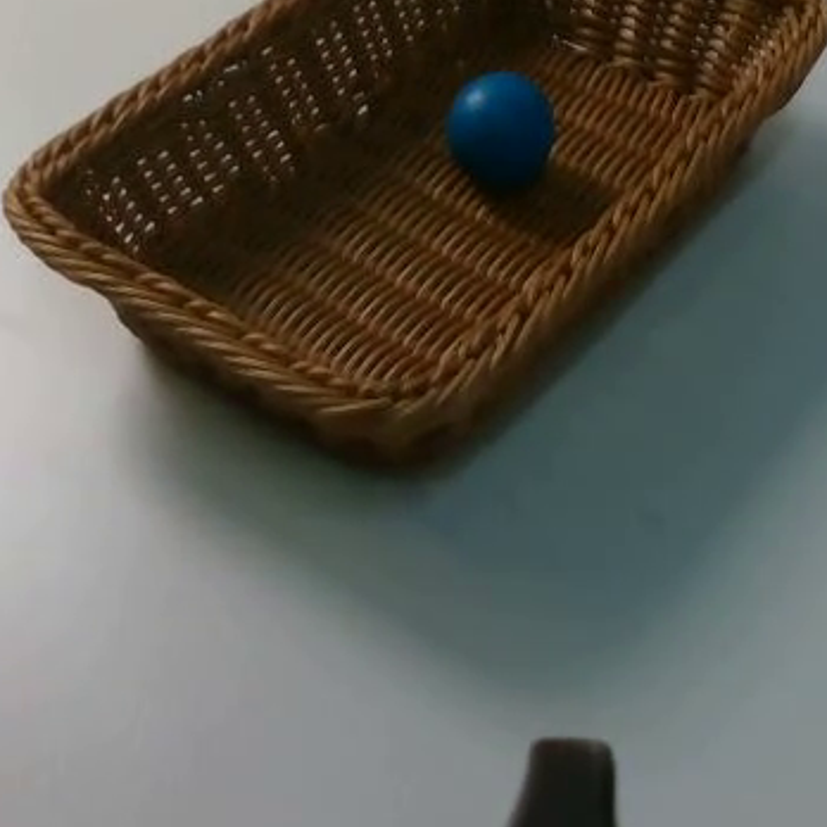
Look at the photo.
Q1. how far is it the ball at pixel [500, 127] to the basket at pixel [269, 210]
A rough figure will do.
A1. roughly 10 cm

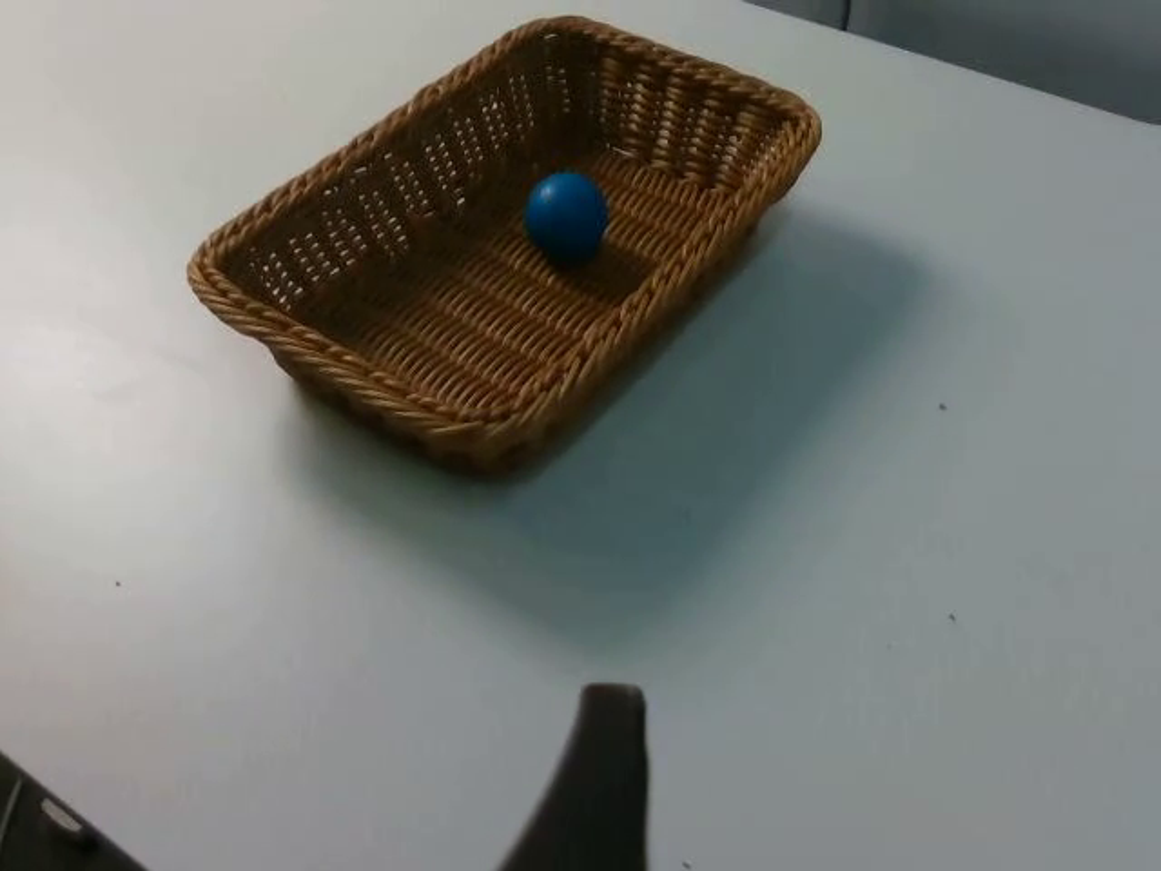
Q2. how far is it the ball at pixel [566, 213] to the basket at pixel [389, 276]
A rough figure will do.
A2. roughly 10 cm

